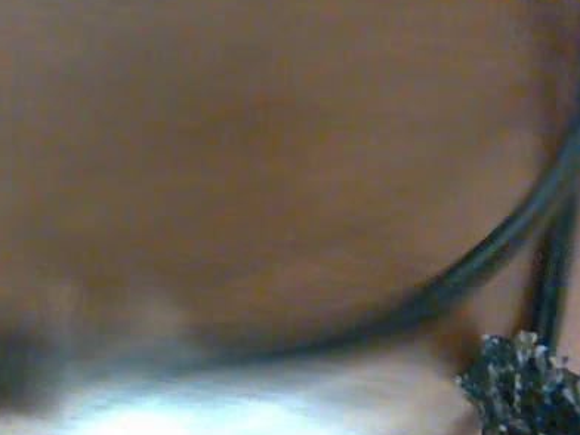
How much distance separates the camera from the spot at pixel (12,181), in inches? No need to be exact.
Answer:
3 in
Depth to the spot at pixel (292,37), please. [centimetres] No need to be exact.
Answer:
9 cm
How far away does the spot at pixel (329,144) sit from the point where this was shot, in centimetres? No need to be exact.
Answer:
9 cm
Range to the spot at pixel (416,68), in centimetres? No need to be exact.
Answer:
9 cm
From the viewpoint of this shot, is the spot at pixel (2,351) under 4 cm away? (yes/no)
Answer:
no
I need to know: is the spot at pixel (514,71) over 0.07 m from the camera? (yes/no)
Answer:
yes
